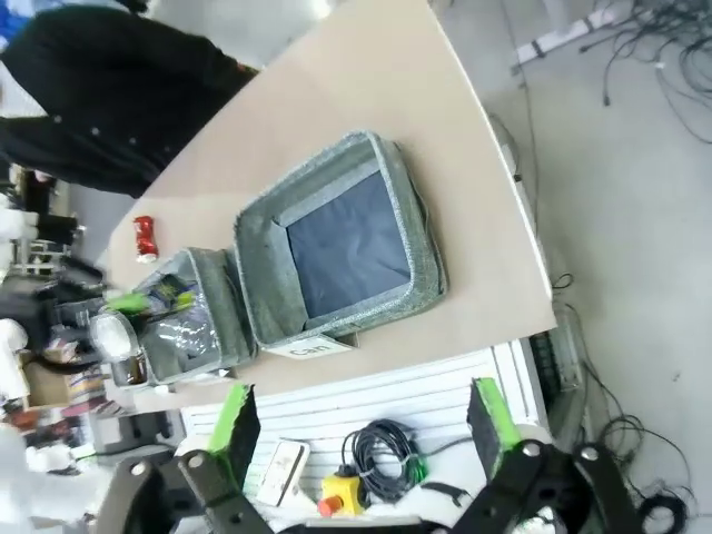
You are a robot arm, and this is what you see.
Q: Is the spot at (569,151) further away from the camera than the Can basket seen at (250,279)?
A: Yes.
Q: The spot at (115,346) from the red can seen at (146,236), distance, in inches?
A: 26.4 inches or so.
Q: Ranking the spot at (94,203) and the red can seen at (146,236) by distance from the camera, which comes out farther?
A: The spot at (94,203) is further away.
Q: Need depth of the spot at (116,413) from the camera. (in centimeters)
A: Its depth is about 196.0 centimeters.
